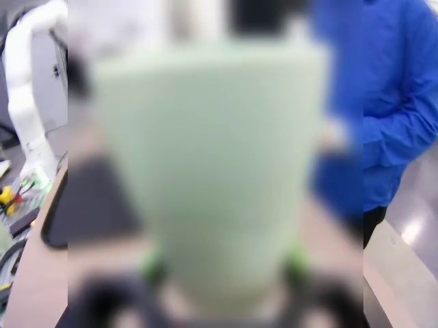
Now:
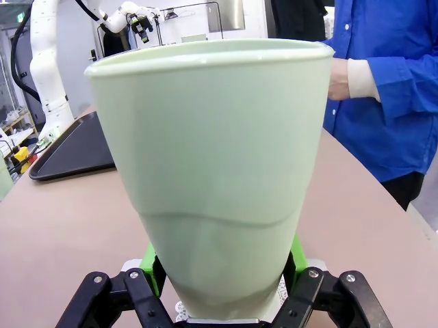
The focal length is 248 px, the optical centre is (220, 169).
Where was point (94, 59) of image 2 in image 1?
[57, 72]
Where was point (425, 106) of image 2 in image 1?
[391, 161]
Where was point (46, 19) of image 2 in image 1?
[22, 54]
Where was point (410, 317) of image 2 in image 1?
out of view
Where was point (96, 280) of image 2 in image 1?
out of view
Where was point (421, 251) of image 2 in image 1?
[383, 293]
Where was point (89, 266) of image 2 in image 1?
out of view
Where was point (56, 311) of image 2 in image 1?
out of view
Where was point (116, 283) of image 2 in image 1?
on the gripper
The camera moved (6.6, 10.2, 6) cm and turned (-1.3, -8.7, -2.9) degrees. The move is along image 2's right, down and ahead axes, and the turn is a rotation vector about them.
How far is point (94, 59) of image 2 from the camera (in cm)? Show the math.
Match in image 1: (57, 72)
Lens distortion: too large to triangulate
Depth ≈ 344.4 cm
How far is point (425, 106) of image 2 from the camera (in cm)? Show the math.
Match in image 1: (391, 161)
Lens distortion: too large to triangulate
Depth ≈ 31.4 cm
